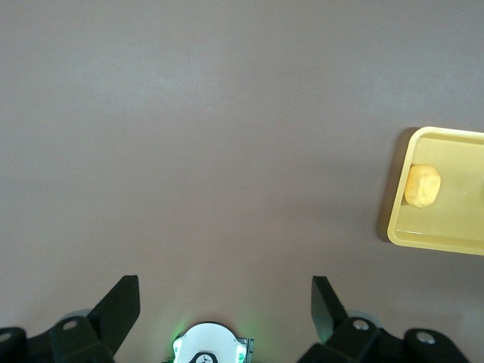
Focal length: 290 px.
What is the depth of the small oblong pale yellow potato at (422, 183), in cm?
61.5
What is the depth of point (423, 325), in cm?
71.4
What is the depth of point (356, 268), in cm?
69.2
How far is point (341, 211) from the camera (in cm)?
66.3
